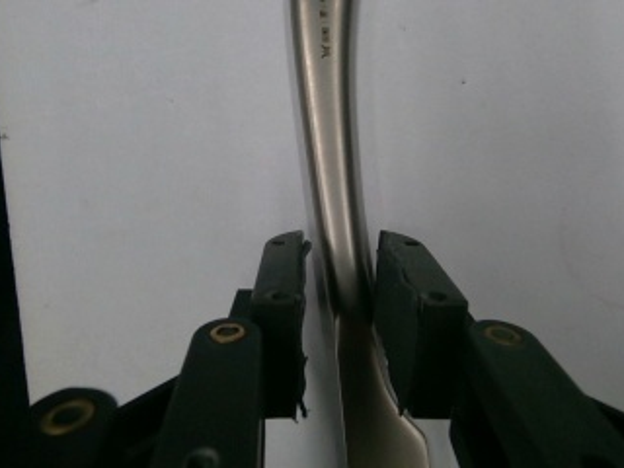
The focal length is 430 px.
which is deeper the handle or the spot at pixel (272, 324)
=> handle
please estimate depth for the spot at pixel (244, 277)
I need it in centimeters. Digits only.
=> 11.0
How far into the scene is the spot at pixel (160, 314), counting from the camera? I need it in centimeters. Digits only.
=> 11.5
